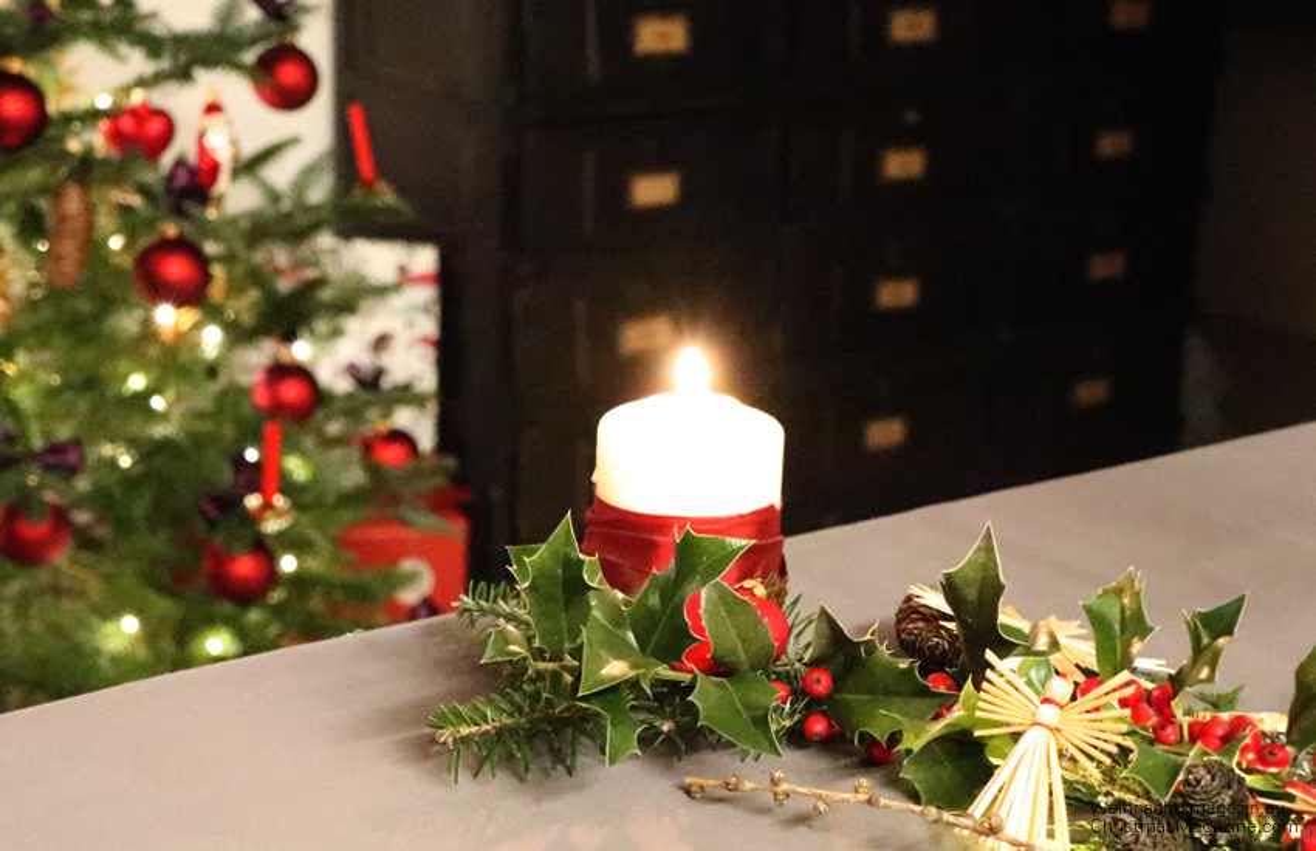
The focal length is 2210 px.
From the viewpoint of this photo, the cabinet drawer @ (651, 181) is 7.4 ft away.
Straight-line distance, the green holly leaf @ (979, 604) to the red fabric wrap @ (658, 543): 0.4 ft.
In this image, the depth of the red candle on tree @ (361, 143) is roughly 6.3 ft.
The depth of the pine cone @ (926, 635) is 2.8 ft.
Looking through the camera, the green holly leaf @ (979, 604) is about 2.7 ft away.
